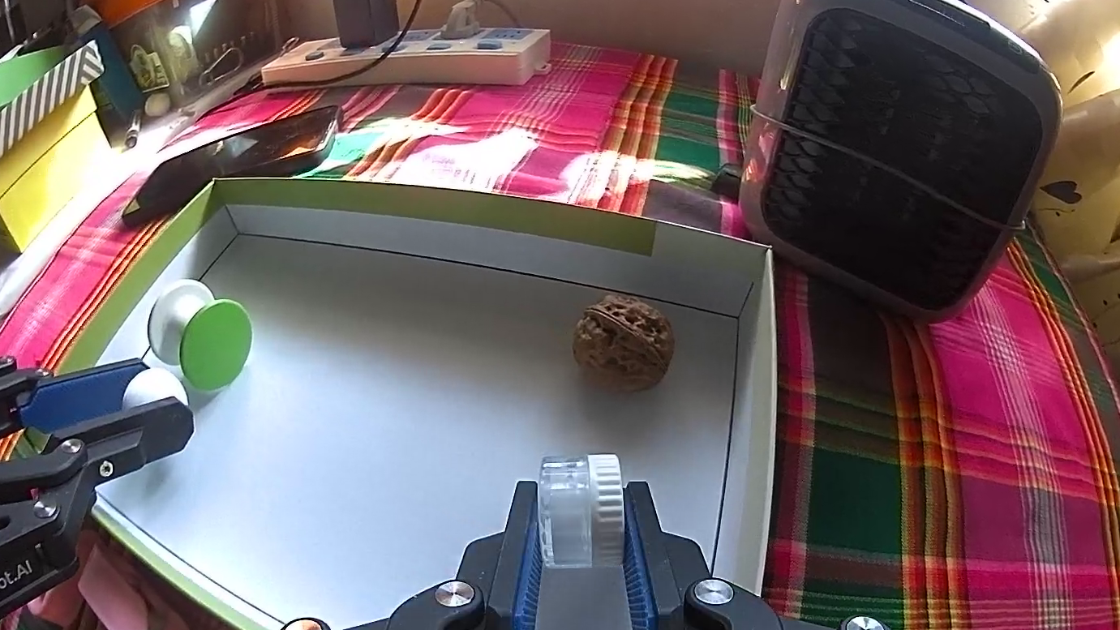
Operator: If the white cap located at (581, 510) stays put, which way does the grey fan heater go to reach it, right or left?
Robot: Left.
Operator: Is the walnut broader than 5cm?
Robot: No.
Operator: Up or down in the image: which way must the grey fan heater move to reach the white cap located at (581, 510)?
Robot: Down.
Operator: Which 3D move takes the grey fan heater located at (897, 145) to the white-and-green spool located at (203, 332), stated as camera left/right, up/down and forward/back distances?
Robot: 23.6cm to the left, 6.5cm down and 0.1cm forward.
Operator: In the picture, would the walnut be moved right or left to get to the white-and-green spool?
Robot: Left.
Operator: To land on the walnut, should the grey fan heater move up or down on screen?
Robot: Down.
